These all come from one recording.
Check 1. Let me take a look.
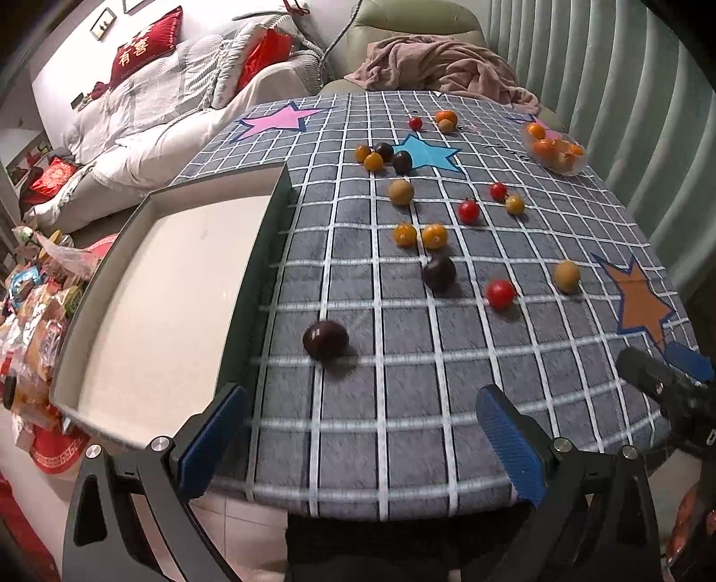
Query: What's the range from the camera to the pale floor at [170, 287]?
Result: 0.215 m
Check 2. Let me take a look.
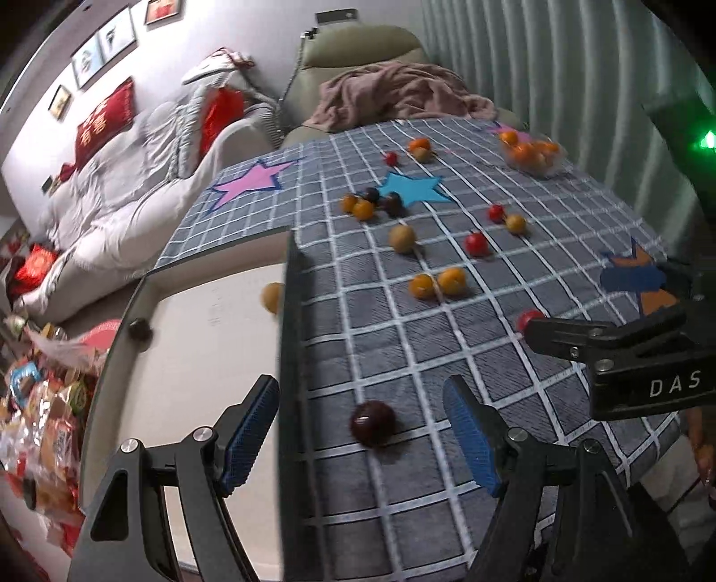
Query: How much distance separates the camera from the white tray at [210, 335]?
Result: 0.225 m
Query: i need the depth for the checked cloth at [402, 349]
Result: 0.192 m
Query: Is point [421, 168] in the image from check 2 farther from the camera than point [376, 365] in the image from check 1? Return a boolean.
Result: true
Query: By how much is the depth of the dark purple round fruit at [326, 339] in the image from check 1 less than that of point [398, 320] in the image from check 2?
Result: 0.042 m
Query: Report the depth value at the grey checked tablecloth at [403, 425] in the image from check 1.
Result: 0.151 m
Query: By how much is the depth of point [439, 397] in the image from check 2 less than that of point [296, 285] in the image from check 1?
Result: 0.047 m
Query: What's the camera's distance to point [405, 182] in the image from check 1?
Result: 0.249 m
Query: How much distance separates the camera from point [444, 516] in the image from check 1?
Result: 0.121 m
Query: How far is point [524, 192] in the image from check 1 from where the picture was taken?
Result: 0.280 m
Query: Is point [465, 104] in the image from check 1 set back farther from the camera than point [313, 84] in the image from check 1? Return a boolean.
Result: false
